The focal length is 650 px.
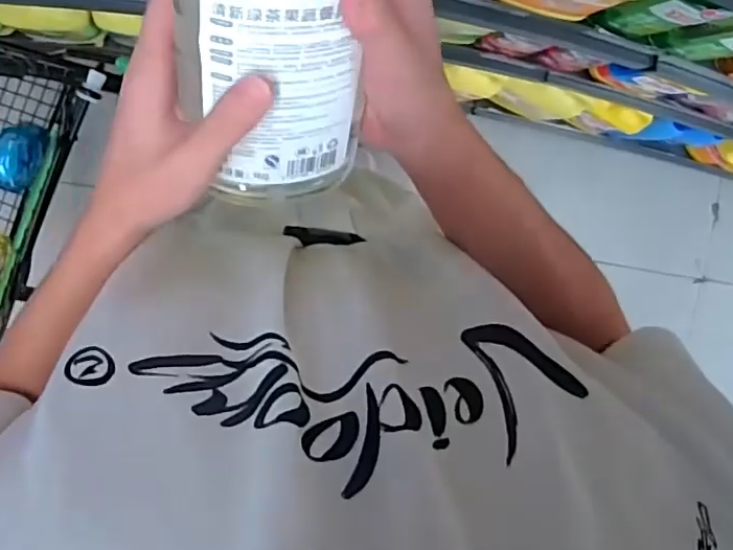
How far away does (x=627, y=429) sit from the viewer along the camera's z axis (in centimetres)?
25.3

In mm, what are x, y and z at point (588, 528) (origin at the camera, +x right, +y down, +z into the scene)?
(79, 87, 201)

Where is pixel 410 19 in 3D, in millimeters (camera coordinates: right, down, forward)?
(23, -118, 283)

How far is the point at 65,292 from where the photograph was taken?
328 mm

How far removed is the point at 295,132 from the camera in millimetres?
300

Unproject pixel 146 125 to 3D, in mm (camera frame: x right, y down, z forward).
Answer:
(-104, -72, 288)

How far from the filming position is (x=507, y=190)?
0.36 m

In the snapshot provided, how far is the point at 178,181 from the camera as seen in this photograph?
28.8 centimetres

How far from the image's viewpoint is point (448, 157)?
33.6 cm

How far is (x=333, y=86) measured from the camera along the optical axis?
28.6 cm

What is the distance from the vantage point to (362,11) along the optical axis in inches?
9.47

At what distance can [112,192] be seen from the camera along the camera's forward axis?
0.30 m
